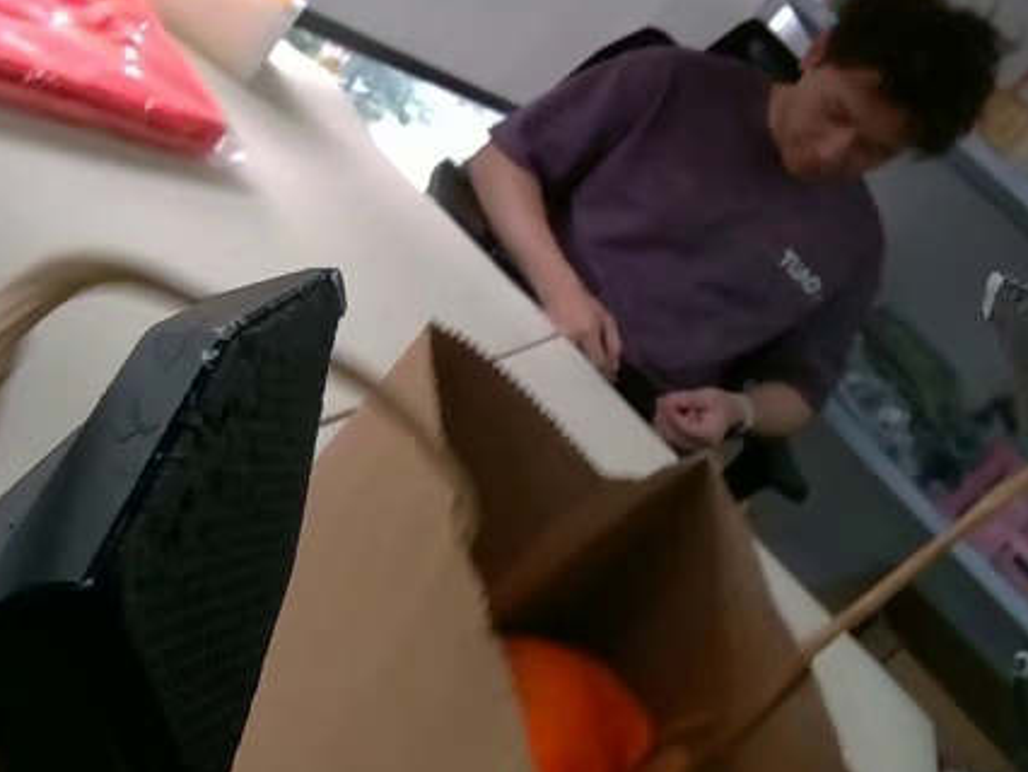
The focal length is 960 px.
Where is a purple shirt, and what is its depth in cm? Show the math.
Location: (732, 268)
Opposite edges: (617, 58), (823, 401)
Size in pixels = sqrt((823 - 617)^2 + (401 - 58)^2) = 400 px
True size: about 50.7 cm
Distance = focal length * true size / size in pixels = 960 * 50.7 / 400 = 121.7 cm
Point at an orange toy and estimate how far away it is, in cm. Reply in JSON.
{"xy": [587, 727], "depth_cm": 28.1}
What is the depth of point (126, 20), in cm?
54.9
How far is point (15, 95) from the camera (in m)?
0.433
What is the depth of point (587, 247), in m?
1.159
